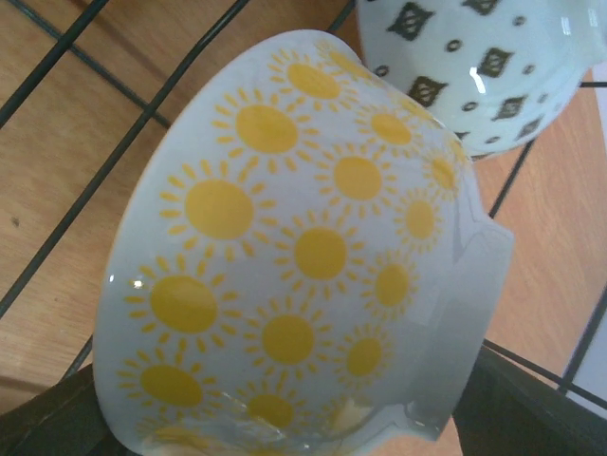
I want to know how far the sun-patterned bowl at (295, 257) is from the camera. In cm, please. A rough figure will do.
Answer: The distance between the lens and the sun-patterned bowl at (295, 257) is 7 cm.
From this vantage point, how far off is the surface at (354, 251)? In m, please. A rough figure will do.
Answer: From the lens, the surface at (354, 251) is about 0.07 m away.
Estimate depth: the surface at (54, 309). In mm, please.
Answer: The range from the camera to the surface at (54, 309) is 125 mm.
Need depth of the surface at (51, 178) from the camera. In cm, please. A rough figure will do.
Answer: The camera is separated from the surface at (51, 178) by 12 cm.
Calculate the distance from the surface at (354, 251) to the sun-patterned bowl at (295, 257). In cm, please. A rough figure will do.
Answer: Measured in 3D, the distance from the surface at (354, 251) to the sun-patterned bowl at (295, 257) is 1 cm.
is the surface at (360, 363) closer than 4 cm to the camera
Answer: No.
